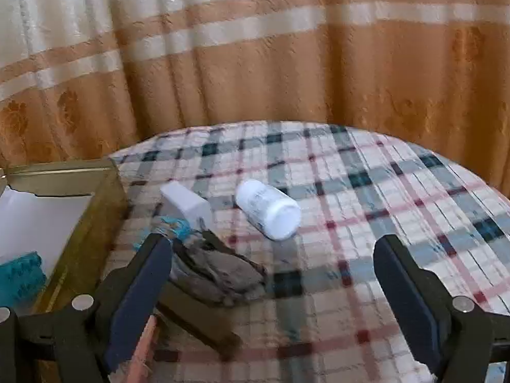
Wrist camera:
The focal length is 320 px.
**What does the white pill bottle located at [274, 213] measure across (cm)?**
3.3

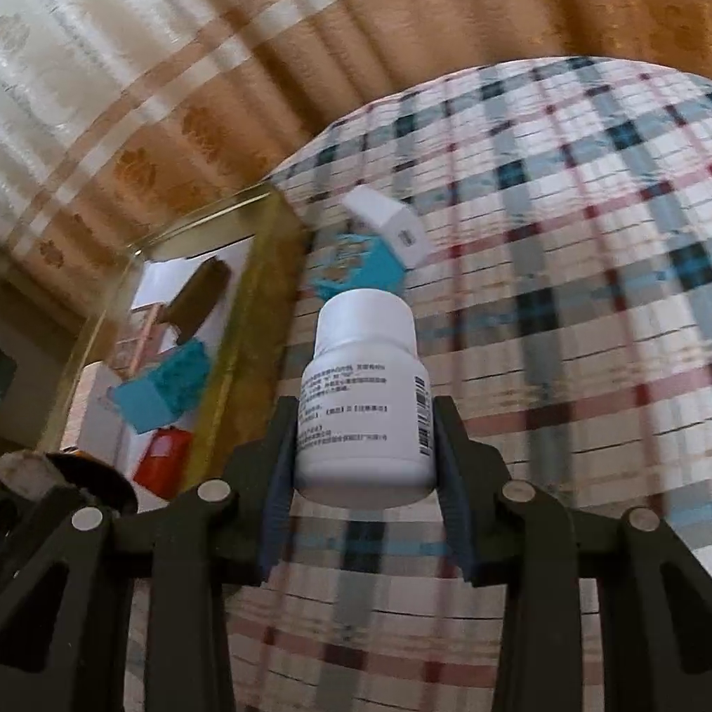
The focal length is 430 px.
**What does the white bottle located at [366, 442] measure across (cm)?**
3.2

